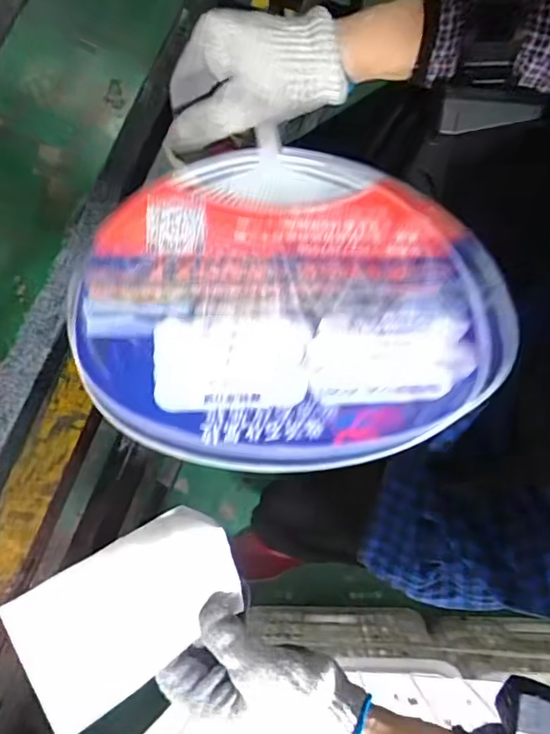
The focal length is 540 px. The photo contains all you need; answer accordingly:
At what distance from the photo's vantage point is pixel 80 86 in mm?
1641

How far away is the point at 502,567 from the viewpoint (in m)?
0.536

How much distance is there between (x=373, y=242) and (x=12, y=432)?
0.310m

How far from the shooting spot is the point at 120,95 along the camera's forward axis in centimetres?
144.2

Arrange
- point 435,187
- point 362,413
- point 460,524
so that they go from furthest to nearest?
point 460,524 > point 435,187 > point 362,413

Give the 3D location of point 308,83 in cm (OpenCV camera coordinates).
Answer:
(2.1, -18.1, 34.9)

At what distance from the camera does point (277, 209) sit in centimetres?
33.5

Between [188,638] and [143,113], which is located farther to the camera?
[143,113]

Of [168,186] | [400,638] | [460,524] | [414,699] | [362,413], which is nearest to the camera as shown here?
[362,413]

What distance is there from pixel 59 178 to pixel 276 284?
4.373 ft

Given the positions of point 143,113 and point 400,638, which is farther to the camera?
point 400,638

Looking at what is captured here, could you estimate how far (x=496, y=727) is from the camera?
0.344m

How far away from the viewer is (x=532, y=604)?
1.702ft

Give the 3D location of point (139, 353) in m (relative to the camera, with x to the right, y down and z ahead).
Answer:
(-0.074, -0.007, 0.297)

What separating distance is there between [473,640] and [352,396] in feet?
2.727

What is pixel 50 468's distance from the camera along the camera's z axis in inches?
46.56

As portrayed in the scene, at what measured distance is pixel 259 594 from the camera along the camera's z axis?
1094 millimetres

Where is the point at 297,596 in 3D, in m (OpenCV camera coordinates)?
(0.045, 0.463, 1.093)

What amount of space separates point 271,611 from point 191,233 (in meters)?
0.932

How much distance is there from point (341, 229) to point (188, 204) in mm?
93

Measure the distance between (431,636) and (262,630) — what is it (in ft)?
0.970

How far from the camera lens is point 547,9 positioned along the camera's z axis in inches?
13.04

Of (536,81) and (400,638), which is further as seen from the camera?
(400,638)
